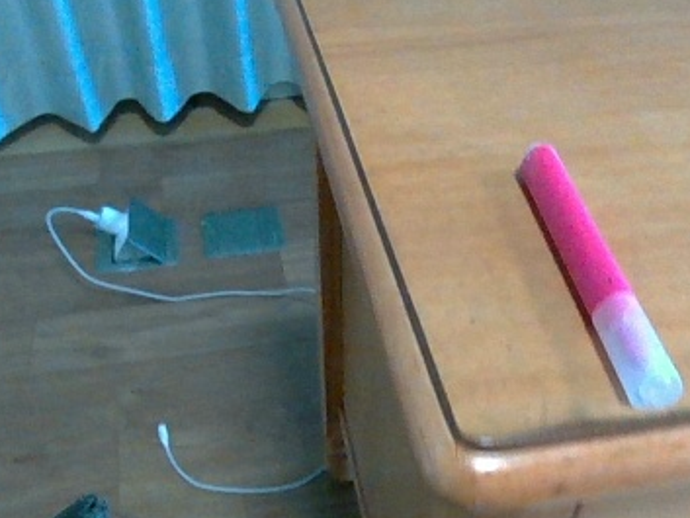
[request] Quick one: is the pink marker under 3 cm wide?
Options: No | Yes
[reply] Yes
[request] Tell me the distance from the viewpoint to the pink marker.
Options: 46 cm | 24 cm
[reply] 24 cm
